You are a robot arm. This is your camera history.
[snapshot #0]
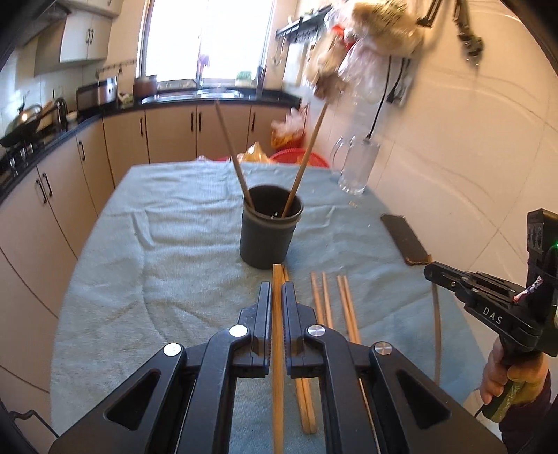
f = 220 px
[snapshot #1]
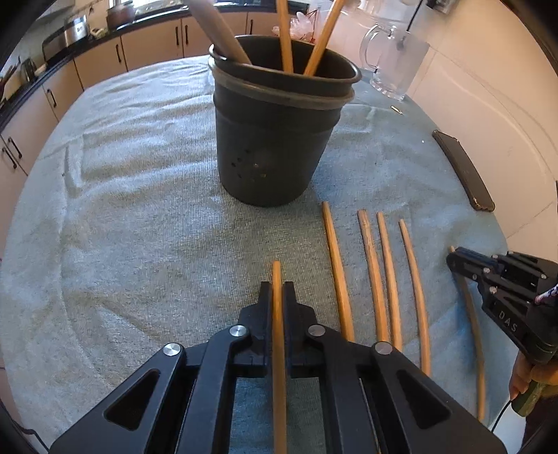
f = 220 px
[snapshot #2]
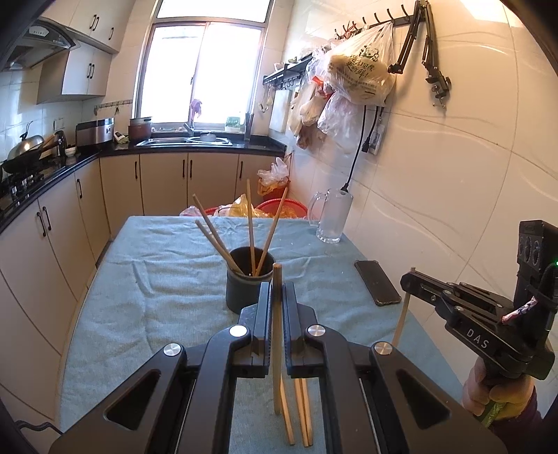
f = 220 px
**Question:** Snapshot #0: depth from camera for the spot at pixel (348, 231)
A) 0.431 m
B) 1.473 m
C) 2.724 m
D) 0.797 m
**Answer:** A

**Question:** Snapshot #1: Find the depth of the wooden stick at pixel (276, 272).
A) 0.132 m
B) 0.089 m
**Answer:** A

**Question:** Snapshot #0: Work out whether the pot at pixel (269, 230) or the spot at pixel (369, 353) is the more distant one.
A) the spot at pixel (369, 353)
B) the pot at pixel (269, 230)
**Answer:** B

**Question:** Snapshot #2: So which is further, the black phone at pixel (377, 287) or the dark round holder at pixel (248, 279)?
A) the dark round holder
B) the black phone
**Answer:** B

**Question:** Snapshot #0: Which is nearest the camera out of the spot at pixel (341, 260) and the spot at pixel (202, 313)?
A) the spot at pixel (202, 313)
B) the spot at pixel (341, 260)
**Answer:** A

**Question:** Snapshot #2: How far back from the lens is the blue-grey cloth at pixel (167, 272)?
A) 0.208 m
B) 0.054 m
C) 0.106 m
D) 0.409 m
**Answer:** D

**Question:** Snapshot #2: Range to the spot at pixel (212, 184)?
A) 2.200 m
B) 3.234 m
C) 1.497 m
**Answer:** C

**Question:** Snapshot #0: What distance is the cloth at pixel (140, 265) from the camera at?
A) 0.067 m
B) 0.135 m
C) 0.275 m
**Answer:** C

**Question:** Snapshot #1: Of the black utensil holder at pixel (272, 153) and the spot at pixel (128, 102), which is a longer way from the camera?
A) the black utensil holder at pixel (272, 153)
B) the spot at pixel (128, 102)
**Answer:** B

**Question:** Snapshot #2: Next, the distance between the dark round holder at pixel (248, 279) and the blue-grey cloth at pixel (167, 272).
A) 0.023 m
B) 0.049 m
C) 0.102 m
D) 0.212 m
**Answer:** D

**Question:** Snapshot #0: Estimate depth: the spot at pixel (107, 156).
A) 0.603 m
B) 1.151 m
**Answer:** B

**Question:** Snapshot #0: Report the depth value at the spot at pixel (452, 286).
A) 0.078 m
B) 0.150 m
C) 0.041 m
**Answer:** B

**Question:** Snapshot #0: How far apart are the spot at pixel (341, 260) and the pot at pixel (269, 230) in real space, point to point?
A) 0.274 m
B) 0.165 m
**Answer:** B

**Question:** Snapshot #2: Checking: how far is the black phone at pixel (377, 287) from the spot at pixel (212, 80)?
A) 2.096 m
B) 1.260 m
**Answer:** A

